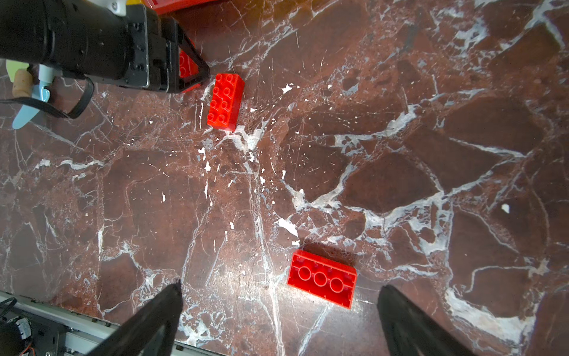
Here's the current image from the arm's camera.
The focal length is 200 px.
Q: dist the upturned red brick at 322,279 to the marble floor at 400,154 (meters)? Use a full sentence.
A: In the real scene, the upturned red brick at 322,279 and the marble floor at 400,154 are separated by 0.145 meters, point to point.
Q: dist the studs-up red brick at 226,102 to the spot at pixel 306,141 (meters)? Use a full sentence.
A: In the real scene, the studs-up red brick at 226,102 and the spot at pixel 306,141 are separated by 0.108 meters, point to point.
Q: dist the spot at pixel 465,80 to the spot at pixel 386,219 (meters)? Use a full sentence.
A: In the real scene, the spot at pixel 465,80 and the spot at pixel 386,219 are separated by 0.148 meters, point to point.
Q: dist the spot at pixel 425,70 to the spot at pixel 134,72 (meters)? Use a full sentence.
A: In the real scene, the spot at pixel 425,70 and the spot at pixel 134,72 are separated by 0.293 meters, point to point.
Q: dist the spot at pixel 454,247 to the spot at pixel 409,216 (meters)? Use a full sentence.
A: In the real scene, the spot at pixel 454,247 and the spot at pixel 409,216 are separated by 0.044 meters, point to point.
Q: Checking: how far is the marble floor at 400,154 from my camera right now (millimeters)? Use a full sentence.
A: In this image, the depth of the marble floor at 400,154 is roughly 208 millimeters.
